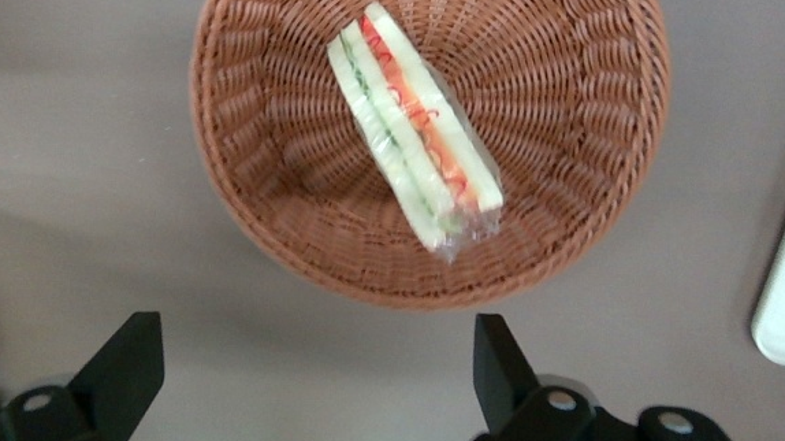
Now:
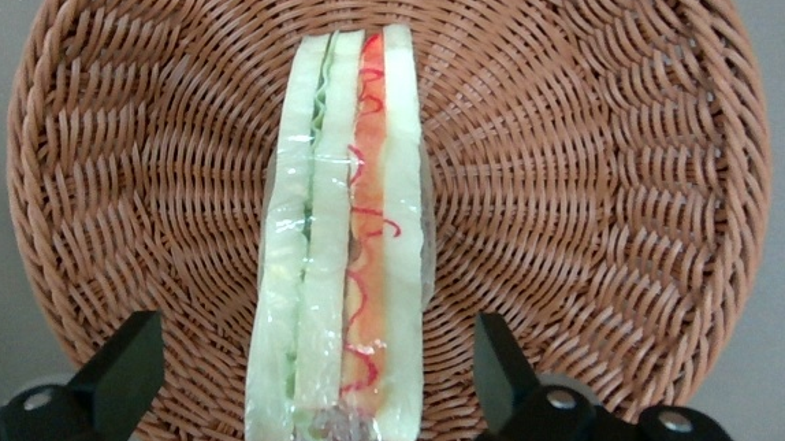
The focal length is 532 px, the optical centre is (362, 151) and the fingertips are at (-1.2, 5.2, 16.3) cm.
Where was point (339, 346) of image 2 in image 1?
[441, 181]
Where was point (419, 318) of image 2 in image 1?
[470, 147]
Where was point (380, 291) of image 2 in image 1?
[444, 145]
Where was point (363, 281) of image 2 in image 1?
[434, 147]
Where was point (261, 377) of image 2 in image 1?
[414, 216]
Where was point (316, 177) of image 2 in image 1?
[381, 114]
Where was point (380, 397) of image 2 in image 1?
[473, 191]
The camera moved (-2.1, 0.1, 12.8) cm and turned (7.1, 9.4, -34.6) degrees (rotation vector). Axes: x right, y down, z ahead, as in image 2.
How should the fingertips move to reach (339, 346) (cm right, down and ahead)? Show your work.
Same point in image 1: (441, 181)
Lens distortion: small
With the camera's turn undone = (441, 181) rotated by (-7.1, -9.4, 34.6) degrees = (308, 258)
Parallax in y = 258 - 346 = -88 px
Pixels from centre = 258 - 151 = 107 px
Depth = (focal length · move down - pixels from centre · move ahead) / parallax = (532 · 0.1 - 107 · 12.8) / (-88) = (53.2 - 1369.6) / (-88) = -1316.4 / (-88) = 15.0 cm
Right of the camera = (x - centre x) · depth / focal length = (339 - 362) · 15.0 / 532 = -0.6 cm
Down from the camera = (y - centre y) · depth / focal length = (346 - 151) · 15.0 / 532 = 5.5 cm
Offset = (right, down, depth) - fingertips = (-0.6, 5.5, 15.0) - (-1.2, 5.2, 16.3) = (0.6, 0.3, -1.3) cm
Would the fingertips close on that exact spot? yes
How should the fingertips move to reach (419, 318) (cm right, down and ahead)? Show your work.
Same point in image 1: (470, 147)
Lens distortion: small
With the camera's turn undone = (470, 147) rotated by (-7.1, -9.4, 34.6) degrees = (351, 245)
Parallax in y = 245 - 318 = -73 px
Pixels from centre = 245 - 151 = 94 px
Depth = (focal length · move down - pixels from centre · move ahead) / parallax = (532 · 0.1 - 94 · 12.8) / (-73) = (53.2 - 1203.2) / (-73) = -1150 / (-73) = 15.8 cm
Right of the camera = (x - centre x) · depth / focal length = (419 - 362) · 15.8 / 532 = 1.7 cm
Down from the camera = (y - centre y) · depth / focal length = (318 - 151) · 15.8 / 532 = 5.0 cm
Offset = (right, down, depth) - fingertips = (1.7, 5.0, 15.8) - (-1.2, 5.2, 16.3) = (2.9, -0.2, -0.5) cm
Would the fingertips close on that exact spot? maybe
